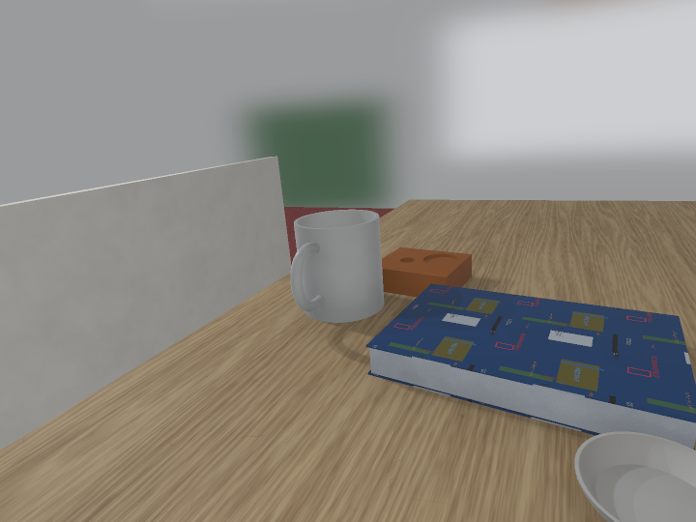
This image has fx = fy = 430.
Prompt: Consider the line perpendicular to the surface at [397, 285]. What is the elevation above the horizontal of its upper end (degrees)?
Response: 0 degrees.

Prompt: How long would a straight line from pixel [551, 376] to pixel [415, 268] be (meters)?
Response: 0.202 meters.

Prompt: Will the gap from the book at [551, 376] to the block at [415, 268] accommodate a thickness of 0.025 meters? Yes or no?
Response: No.

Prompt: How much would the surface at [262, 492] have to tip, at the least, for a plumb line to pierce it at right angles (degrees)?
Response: 0 degrees.

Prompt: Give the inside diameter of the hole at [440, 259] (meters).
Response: 0.037 meters.

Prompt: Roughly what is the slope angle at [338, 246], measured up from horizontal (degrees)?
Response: 90 degrees.

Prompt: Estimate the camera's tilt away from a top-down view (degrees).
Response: 72 degrees.

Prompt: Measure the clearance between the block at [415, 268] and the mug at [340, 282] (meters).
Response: 0.005 meters.

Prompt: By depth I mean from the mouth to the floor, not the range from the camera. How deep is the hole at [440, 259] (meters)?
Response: 0.003 meters.

